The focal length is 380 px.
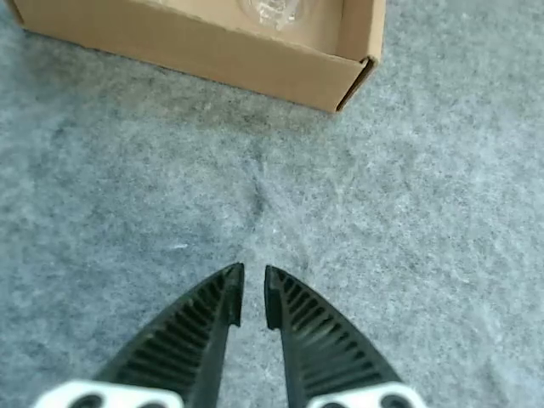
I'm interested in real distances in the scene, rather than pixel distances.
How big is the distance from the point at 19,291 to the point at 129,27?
0.110m

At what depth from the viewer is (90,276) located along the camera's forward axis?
0.142 m

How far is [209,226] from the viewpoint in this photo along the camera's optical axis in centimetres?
15.8

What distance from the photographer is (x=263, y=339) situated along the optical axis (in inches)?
5.88

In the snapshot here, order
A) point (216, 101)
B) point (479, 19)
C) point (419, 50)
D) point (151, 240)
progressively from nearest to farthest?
point (151, 240)
point (216, 101)
point (419, 50)
point (479, 19)

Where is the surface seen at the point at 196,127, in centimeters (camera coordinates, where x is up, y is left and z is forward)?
(3.4, 3.8, 17.2)

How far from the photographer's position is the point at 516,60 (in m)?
0.238

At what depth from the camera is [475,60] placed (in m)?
0.229

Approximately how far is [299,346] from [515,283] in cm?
14.1

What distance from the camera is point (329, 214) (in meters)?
0.173

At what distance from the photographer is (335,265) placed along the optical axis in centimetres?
16.6

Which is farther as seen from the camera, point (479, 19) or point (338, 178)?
point (479, 19)

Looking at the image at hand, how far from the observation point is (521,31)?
0.817 feet

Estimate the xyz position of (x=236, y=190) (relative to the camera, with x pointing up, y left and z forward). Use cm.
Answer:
(0.6, 2.0, 16.6)

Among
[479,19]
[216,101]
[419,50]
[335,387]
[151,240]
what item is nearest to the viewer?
[335,387]

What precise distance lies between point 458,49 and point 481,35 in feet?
0.081

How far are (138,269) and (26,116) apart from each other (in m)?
0.078

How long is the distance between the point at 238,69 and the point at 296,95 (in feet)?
0.100

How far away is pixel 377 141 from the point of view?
192 millimetres

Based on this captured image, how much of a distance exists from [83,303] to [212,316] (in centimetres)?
6.3

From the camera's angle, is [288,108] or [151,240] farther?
[288,108]

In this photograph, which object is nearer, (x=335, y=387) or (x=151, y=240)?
(x=335, y=387)

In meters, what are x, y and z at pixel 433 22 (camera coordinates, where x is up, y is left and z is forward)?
(0.109, -0.091, 0.231)
